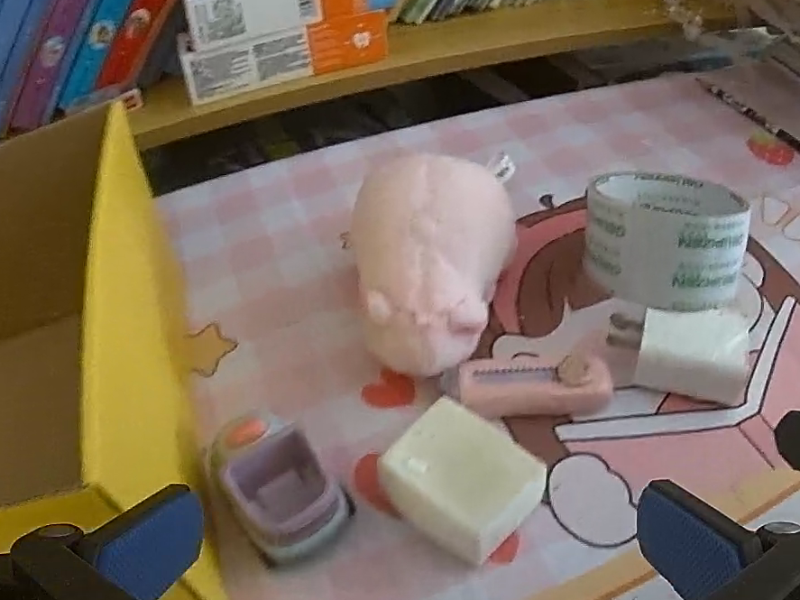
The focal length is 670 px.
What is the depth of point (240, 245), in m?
0.382
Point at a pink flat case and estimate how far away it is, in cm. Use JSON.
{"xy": [535, 385], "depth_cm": 28.3}
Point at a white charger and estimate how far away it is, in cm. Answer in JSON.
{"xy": [688, 349], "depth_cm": 27.7}
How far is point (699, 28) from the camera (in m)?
0.487
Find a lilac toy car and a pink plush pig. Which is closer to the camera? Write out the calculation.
Lilac toy car: pixel (282, 493), depth ≈ 22.8 cm
Pink plush pig: pixel (431, 259), depth ≈ 27.1 cm
Depths: 22.8 < 27.1
Closer to the camera: lilac toy car
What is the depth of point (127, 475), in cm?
16.4
